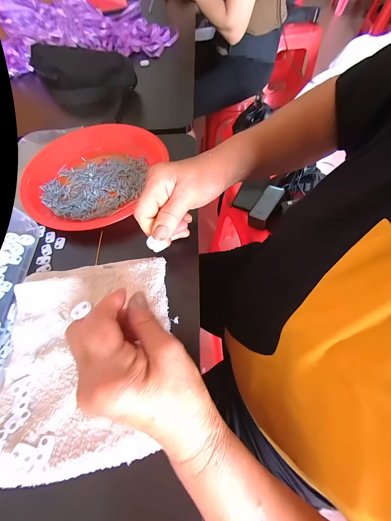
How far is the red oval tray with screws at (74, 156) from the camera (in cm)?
35.2
